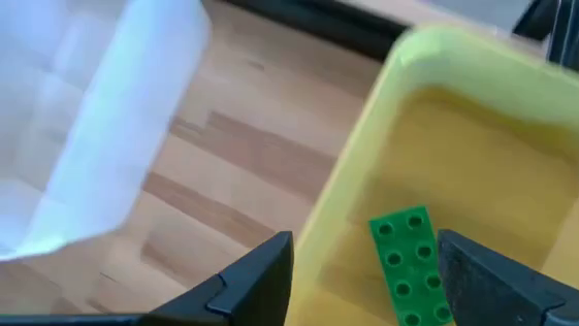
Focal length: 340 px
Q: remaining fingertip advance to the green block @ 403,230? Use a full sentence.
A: The fingertips would draw level with the green block @ 403,230 after a forward move of 6.1 centimeters.
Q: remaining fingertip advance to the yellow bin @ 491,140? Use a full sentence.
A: The fingertips would draw level with the yellow bin @ 491,140 after a forward move of 9.4 centimeters.
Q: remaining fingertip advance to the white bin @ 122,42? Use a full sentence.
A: The fingertips would draw level with the white bin @ 122,42 after a forward move of 8.2 centimeters.
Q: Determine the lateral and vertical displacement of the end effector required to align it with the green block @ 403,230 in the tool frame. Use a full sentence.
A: The in-plane displacement from the gripper axis to the green block @ 403,230 amounts to 2.4 centimeters right and 2.8 centimeters down.
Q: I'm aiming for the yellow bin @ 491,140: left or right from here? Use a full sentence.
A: Relative to the gripper, the yellow bin @ 491,140 is on the right.
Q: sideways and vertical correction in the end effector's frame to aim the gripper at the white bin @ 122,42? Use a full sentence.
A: To line the gripper up with the white bin @ 122,42 in its own frame, it should move 11.6 centimeters left and 6.4 centimeters up.
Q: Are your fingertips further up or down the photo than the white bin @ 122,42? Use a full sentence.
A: The fingertips are further down in the photo.
